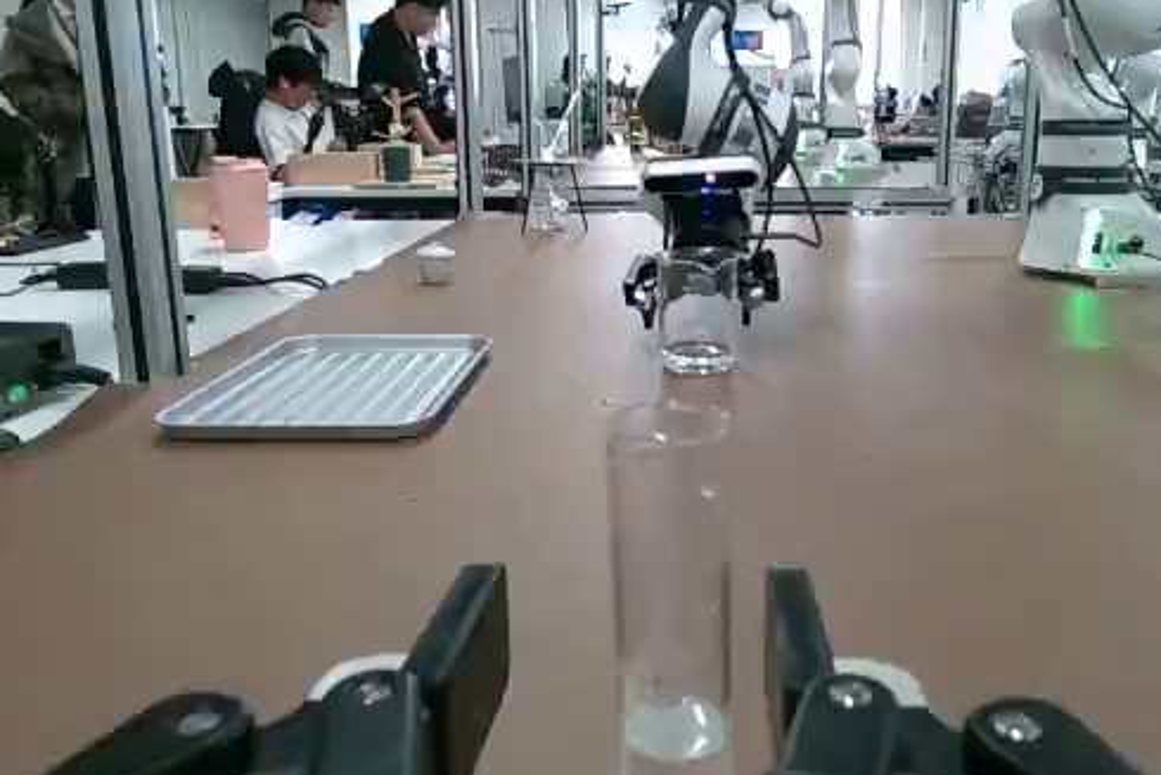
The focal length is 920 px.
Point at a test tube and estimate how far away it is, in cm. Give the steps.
Pixel: (671, 631)
Opposite edges: (615, 631), (731, 629)
Span in the image = √((731 − 615)² + (631 − 629)²) = 116 px
Actual span ≈ 1.6 cm
Distance from the camera = focal length × actual span ÷ span in the image = 920 × 1.6 ÷ 116 = 12.7 cm
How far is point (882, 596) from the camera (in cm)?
43.3
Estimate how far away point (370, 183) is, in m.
2.645
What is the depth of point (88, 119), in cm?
69.9
